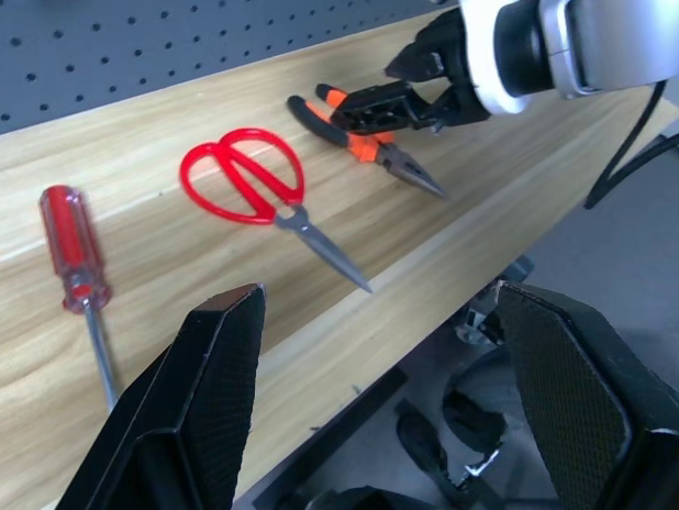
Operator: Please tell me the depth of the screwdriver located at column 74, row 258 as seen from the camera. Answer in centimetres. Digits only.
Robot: 25.7
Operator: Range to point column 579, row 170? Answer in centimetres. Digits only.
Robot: 42.6
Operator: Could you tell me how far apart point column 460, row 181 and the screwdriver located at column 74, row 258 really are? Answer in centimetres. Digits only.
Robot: 29.9
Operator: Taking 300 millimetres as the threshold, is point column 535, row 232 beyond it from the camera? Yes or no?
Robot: yes
